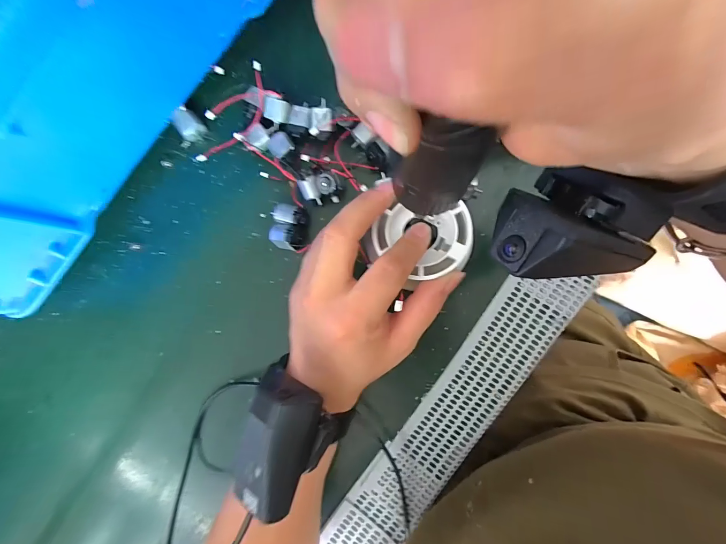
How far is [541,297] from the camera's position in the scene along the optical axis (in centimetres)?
26.0

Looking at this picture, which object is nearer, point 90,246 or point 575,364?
point 90,246

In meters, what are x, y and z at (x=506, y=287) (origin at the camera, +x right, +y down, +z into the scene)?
(0.110, 0.012, 0.264)

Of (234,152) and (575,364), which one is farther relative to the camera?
(575,364)

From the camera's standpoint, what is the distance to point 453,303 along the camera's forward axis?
0.269 metres

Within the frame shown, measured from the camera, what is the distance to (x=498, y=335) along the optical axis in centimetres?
26.5

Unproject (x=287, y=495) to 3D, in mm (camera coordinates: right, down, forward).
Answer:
(-39, 116, 180)

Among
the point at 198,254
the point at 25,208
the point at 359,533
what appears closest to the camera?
the point at 25,208

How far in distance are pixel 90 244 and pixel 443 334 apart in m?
0.289

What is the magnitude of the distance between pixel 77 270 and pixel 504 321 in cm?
34.5

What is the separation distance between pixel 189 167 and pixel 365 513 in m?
0.316

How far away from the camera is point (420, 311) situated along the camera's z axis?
0.192 meters

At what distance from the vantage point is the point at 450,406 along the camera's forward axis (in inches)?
10.53

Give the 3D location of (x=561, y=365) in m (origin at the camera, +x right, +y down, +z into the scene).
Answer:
(0.188, 0.089, 0.329)

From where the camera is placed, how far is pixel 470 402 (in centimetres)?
26.5

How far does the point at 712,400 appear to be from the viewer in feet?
2.487

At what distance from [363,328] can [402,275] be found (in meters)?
0.033

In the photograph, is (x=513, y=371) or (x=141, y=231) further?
(x=141, y=231)

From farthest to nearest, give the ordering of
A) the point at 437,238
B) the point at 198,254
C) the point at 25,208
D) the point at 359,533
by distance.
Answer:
1. the point at 198,254
2. the point at 359,533
3. the point at 25,208
4. the point at 437,238

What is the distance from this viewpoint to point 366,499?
0.896 feet

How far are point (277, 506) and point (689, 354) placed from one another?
98.1 centimetres

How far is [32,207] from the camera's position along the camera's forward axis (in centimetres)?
23.7

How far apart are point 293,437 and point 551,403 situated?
0.769 ft
